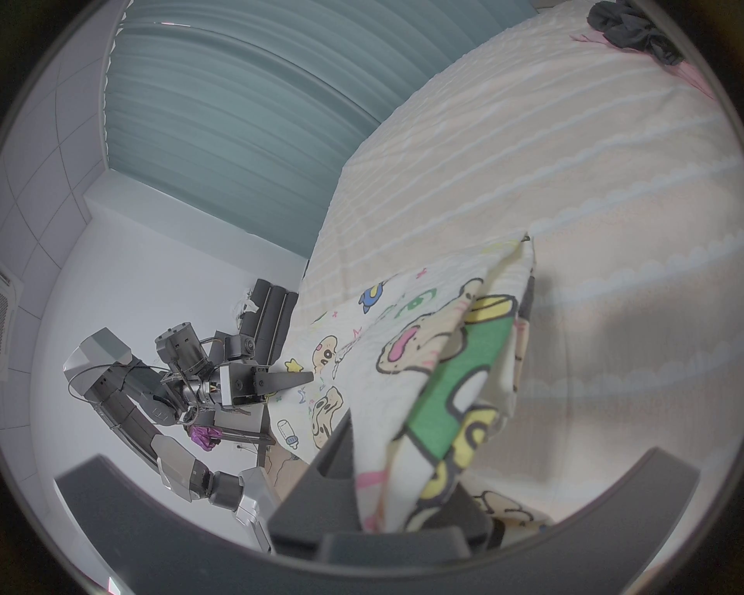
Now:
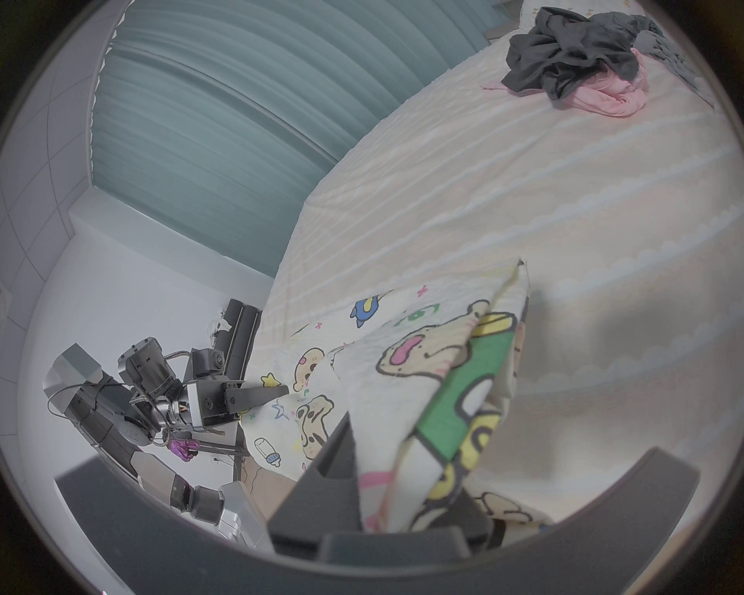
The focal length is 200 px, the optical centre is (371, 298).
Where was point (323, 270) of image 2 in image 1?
[412, 215]
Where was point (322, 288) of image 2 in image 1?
[418, 235]
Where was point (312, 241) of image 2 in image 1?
[374, 193]
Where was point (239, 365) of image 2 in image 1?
[267, 349]
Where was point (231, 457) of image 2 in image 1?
[256, 445]
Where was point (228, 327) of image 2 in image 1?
[255, 308]
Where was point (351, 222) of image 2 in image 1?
[448, 155]
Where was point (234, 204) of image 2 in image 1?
[263, 176]
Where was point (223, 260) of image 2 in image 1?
[250, 238]
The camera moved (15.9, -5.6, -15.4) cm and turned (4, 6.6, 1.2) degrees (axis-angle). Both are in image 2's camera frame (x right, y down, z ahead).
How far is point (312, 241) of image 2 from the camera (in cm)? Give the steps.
In image 1: (374, 193)
Lens distortion: too large to triangulate
Depth: about 71.6 cm
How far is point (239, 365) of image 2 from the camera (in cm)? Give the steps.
In image 1: (267, 349)
Lens distortion: too large to triangulate
Depth: about 175.9 cm
